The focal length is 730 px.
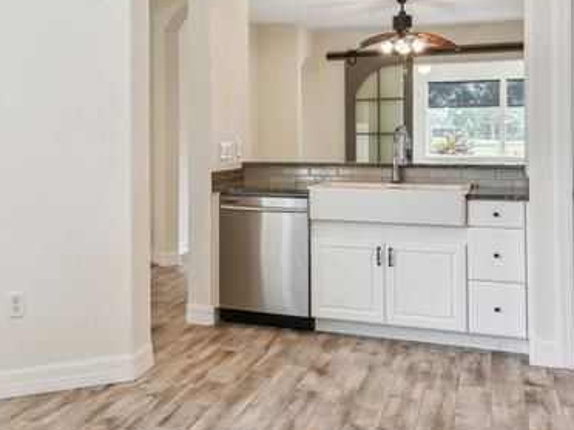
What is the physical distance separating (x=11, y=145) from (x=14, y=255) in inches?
19.6

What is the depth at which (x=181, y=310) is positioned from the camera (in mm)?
5003

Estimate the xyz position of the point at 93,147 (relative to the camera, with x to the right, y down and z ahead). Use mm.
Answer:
(-910, -320, 3276)

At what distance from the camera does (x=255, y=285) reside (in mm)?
4625

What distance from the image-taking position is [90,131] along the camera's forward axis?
3.26 meters

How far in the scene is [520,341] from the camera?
4255 mm

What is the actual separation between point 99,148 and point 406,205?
1.84 metres

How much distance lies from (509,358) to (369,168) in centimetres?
147

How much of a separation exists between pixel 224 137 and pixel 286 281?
3.20 ft

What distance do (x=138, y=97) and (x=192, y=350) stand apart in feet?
4.96

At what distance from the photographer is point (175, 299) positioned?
529 centimetres

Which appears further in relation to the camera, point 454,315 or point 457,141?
point 457,141

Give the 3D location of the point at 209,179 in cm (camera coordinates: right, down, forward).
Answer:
(-50, -23, 444)

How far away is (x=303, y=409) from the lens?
3.31 metres

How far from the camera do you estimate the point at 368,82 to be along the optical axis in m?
9.48

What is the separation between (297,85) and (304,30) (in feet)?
2.47

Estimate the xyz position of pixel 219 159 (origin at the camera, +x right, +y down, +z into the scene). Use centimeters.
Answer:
(-44, -36, 452)

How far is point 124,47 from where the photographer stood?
10.7ft

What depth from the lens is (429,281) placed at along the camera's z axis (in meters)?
4.31
